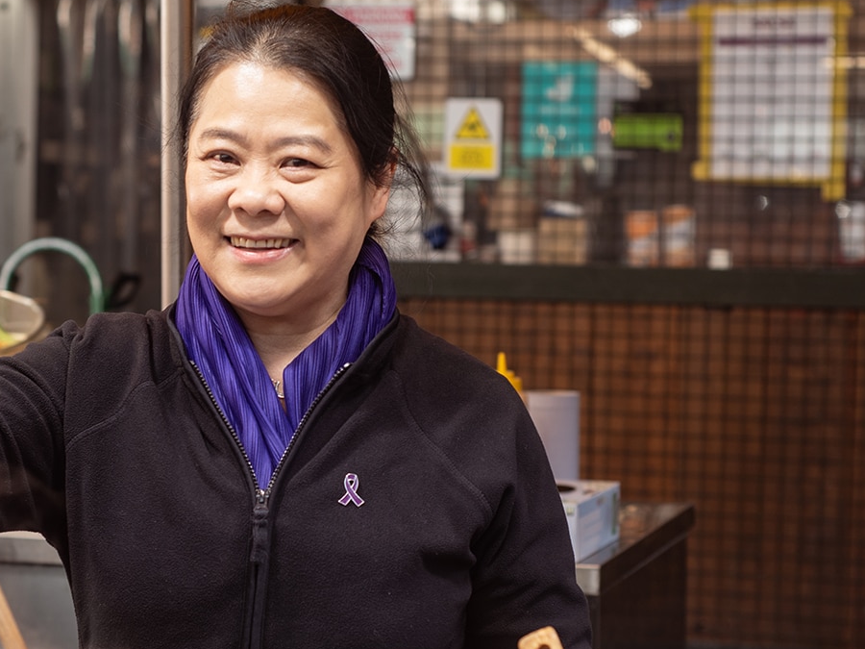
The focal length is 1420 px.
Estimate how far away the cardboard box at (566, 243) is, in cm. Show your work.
Opposite edges: (536, 240), (590, 240)
True span ≈ 14.0 cm
Span in pixels = 590 − 536 = 54 px
Depth = focal length × true span / span in pixels = 1420 × 14.0 / 54 = 368.1 cm
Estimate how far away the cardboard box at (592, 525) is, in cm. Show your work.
Opposite edges: (578, 480), (578, 561)
True span ≈ 14.9 cm
Span in pixels = 561 − 480 = 81 px
Depth = focal length × true span / span in pixels = 1420 × 14.9 / 81 = 261.2 cm
